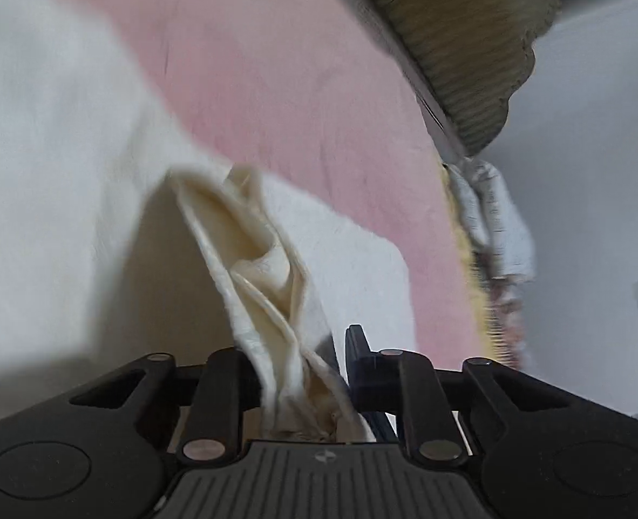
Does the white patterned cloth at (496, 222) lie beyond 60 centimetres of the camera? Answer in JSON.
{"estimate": true}
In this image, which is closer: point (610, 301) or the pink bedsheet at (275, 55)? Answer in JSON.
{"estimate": "pink bedsheet at (275, 55)"}
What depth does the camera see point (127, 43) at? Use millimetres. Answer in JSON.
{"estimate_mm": 171}
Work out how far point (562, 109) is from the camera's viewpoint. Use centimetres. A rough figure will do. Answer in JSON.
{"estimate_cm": 191}
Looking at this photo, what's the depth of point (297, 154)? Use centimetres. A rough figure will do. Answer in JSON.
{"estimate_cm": 29}
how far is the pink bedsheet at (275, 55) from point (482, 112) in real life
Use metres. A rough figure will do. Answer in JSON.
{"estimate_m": 1.91}
